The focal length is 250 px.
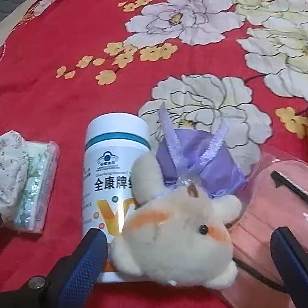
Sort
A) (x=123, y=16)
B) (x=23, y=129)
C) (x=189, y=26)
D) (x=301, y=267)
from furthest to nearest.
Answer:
1. (x=123, y=16)
2. (x=189, y=26)
3. (x=23, y=129)
4. (x=301, y=267)

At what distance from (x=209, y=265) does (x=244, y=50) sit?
20.7 cm

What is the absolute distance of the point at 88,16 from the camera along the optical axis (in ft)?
1.19

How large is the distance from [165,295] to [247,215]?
7.0 centimetres

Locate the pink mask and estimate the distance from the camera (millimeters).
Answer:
(305, 225), 103 millimeters

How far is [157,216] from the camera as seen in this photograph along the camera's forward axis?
10.7 centimetres

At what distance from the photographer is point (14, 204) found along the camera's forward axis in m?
0.17

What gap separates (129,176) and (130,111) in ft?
0.29

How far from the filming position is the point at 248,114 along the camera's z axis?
0.18 m

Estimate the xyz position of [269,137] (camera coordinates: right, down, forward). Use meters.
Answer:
(0.084, -0.012, 0.165)

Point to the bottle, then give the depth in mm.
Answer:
[109, 180], 142 mm

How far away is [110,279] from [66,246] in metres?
0.07

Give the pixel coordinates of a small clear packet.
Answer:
[36, 192]

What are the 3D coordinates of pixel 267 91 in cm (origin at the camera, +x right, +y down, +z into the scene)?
(9.4, -5.4, 18.7)

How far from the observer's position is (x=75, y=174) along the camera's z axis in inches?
7.68

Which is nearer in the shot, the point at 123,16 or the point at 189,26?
the point at 189,26

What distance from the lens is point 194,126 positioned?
0.19 metres

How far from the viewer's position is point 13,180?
176 millimetres

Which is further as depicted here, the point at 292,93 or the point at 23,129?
the point at 23,129

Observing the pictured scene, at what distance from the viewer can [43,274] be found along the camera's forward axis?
0.519 feet
